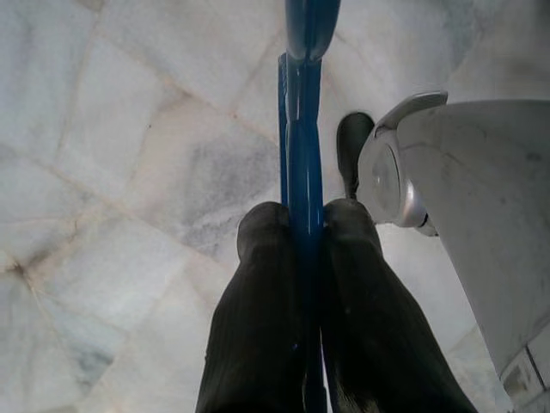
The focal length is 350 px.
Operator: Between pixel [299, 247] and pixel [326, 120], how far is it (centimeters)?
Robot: My estimate is 52.7 cm.
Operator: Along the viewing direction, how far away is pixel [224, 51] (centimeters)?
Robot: The camera is 56.3 cm from pixel [224, 51].
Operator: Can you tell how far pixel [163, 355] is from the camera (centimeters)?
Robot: 68.6 cm, roughly.
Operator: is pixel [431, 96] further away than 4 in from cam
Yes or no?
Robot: yes
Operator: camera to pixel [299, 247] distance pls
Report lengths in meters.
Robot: Roughly 0.081 m.
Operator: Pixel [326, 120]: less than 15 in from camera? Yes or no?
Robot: no
